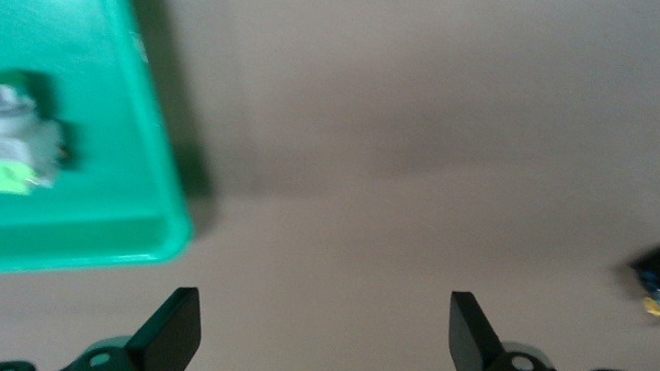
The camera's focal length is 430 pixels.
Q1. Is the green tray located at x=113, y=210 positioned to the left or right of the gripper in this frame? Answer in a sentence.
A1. Aligning the TCP with the green tray located at x=113, y=210 requires a shift to the left.

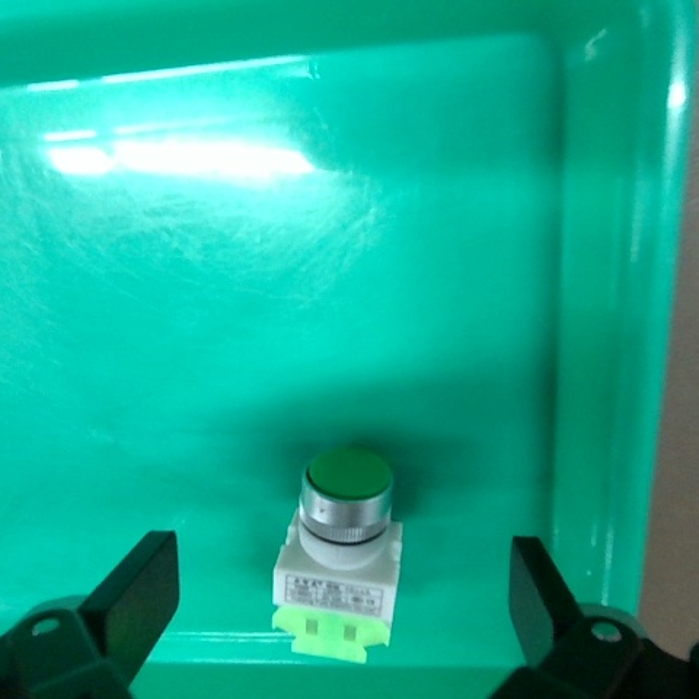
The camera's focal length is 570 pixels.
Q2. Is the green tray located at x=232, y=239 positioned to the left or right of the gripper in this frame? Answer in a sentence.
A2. Aligning the TCP with the green tray located at x=232, y=239 requires a shift to the left.

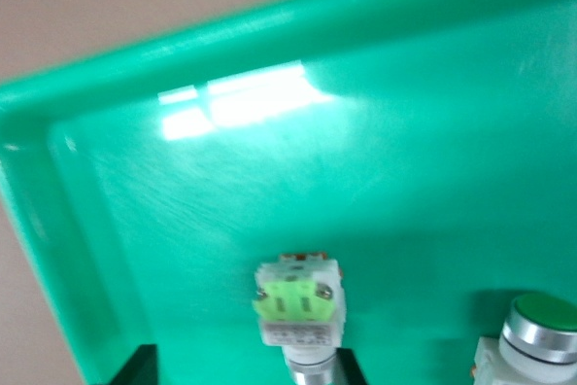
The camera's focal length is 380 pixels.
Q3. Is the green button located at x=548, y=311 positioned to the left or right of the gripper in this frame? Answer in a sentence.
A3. Aligning the TCP with the green button located at x=548, y=311 requires a shift to the right.

